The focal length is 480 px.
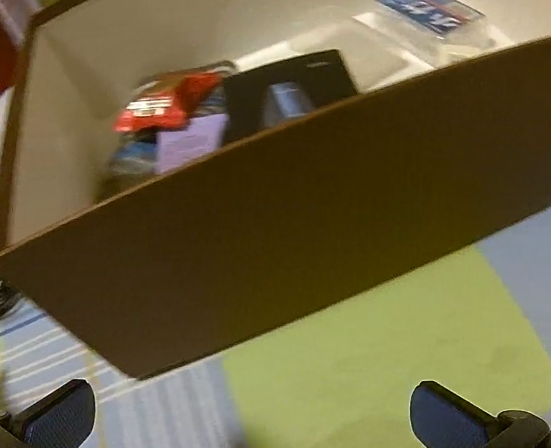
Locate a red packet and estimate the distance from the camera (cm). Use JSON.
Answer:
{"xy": [168, 101], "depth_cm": 30.6}

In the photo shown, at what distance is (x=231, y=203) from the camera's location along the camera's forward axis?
0.171 m

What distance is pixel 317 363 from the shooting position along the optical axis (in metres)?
0.231

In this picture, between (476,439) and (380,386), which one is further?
(380,386)

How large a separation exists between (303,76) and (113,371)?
0.207 meters

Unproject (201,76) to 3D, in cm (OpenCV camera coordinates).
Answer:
(-5.2, -10.7, 33.9)

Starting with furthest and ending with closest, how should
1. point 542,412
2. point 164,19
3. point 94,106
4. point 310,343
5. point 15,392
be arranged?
point 94,106 > point 164,19 > point 15,392 > point 310,343 > point 542,412

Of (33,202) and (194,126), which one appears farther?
(194,126)

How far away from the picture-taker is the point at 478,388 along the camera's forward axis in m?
0.203

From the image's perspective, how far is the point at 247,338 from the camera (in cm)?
24.7

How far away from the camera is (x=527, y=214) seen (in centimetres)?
24.7

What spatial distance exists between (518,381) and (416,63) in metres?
0.243

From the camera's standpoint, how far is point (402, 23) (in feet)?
1.117

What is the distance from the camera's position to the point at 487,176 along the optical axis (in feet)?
0.685

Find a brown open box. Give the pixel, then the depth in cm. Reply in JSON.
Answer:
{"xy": [318, 235], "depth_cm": 20.1}

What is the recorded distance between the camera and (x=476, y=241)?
25.0 centimetres

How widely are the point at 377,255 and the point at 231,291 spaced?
0.071m

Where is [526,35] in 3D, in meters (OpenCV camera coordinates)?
(0.194, -0.149, 0.322)

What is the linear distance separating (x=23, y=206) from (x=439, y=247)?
0.662 ft
